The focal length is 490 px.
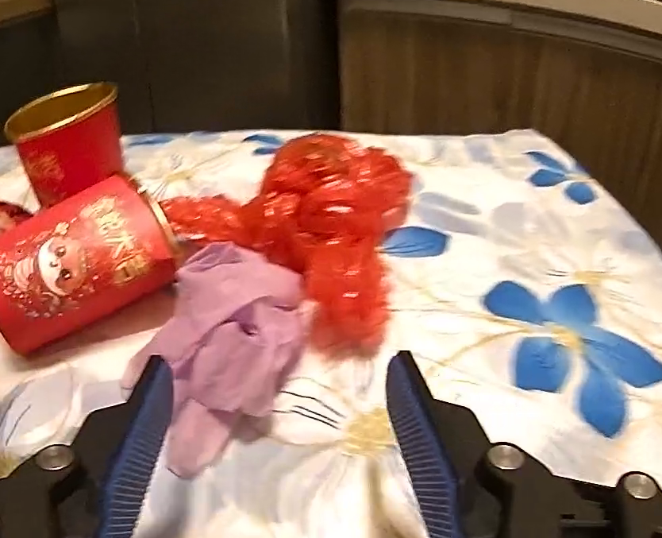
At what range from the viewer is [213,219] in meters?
0.226

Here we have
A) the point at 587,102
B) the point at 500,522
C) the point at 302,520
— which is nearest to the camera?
the point at 500,522

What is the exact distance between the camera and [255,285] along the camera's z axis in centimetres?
17.8

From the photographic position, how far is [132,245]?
182mm

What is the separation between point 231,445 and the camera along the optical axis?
6.23 inches

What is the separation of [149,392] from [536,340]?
168mm

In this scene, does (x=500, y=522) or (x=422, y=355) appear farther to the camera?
(x=422, y=355)

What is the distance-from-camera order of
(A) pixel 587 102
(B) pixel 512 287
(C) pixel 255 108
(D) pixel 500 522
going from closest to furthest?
(D) pixel 500 522
(B) pixel 512 287
(A) pixel 587 102
(C) pixel 255 108

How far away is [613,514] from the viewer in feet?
0.217

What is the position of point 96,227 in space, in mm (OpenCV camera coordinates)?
(-95, -16, 181)

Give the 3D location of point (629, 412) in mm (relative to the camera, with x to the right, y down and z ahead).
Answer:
(127, 61, 169)

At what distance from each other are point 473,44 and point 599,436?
731 mm

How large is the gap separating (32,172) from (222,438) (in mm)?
169

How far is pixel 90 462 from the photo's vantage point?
0.248 ft

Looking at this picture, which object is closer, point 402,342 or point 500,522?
point 500,522

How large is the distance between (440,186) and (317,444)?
24.3 cm

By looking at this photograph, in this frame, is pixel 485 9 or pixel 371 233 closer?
pixel 371 233

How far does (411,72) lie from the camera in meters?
0.807

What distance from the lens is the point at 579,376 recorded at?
7.36 inches

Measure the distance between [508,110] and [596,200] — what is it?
0.478 meters

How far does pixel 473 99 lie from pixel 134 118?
2.408 feet

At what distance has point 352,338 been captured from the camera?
0.630ft

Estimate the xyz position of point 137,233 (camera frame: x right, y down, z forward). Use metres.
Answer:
(-0.078, -0.014, 0.184)
